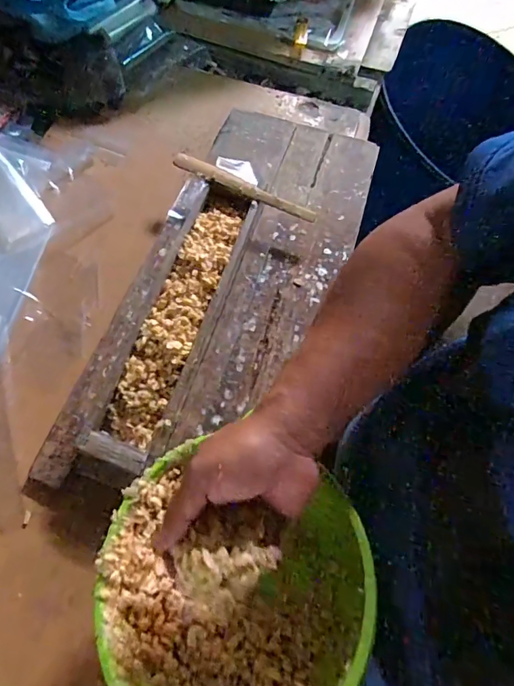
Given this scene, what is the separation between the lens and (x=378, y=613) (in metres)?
0.37

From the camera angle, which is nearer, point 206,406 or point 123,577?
point 123,577

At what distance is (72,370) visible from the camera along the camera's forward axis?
56.4 centimetres

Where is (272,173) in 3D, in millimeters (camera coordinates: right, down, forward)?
(23, -278, 698)

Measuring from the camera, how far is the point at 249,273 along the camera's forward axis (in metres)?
0.63

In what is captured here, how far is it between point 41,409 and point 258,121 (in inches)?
22.42

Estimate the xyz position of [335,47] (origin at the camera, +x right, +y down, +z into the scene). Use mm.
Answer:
(157, -588, 819)

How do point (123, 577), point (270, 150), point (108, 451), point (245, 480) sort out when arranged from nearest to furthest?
1. point (245, 480)
2. point (123, 577)
3. point (108, 451)
4. point (270, 150)

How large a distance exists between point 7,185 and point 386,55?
794 mm

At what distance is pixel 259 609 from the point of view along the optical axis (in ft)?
1.43

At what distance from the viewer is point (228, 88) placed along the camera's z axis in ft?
2.55

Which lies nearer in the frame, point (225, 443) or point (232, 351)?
point (225, 443)

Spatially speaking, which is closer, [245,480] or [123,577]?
[245,480]

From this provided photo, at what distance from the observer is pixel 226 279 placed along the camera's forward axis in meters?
0.58

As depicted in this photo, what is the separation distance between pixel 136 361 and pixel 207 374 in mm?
89

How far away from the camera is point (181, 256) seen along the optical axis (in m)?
0.58

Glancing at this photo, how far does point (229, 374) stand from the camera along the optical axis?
0.58 meters

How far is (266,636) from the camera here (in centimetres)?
42.5

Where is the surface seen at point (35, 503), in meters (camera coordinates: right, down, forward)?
(-0.241, 0.164, 0.509)

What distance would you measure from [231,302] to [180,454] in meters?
0.23

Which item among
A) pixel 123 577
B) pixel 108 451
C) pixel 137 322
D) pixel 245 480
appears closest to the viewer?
pixel 245 480

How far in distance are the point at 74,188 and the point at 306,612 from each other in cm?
60.2

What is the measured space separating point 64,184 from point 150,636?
57.7 cm
